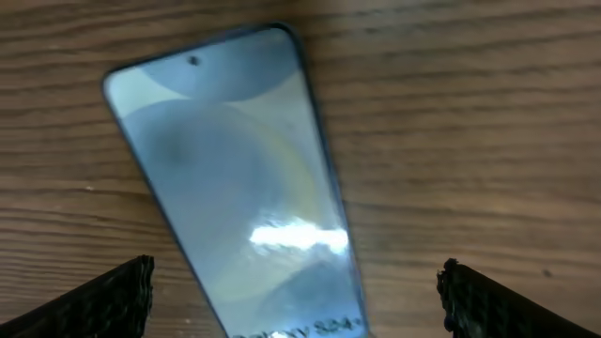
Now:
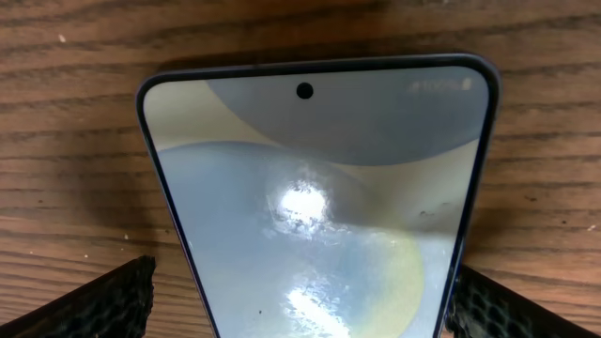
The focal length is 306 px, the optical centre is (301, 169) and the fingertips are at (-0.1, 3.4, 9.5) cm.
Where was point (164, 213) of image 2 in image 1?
[127, 167]
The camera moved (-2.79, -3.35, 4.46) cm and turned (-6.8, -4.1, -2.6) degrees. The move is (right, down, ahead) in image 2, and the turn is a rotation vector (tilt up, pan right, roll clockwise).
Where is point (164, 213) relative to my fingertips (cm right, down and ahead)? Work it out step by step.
Match in image 1: (127, 167)
Lens distortion: small
Without the rotation = (127, 167) rotated by (6.8, 4.1, 2.6) degrees = (155, 124)
Shift in y = 124 - 213 = -89 px
Pixels from centre = 124 - 169 = -45 px
Depth = (focal length * move down - pixels from centre * move ahead) / shift = (306 * (-3.35) - (-45) * 4.46) / (-89) = (-1025.1 - (-200.7)) / (-89) = -824.4 / (-89) = 9.3 cm
Right of the camera = (x - centre x) * depth / focal length = (164 - 301) * 9.3 / 306 = -4.2 cm
Down from the camera = (y - centre y) * depth / focal length = (213 - 169) * 9.3 / 306 = 1.3 cm
Offset = (right, down, depth) - fingertips = (-4.2, 1.3, 9.3) - (-0.1, 3.4, 9.5) = (-4.1, -2.1, -0.2) cm
Is that point where the fingertips would close? no
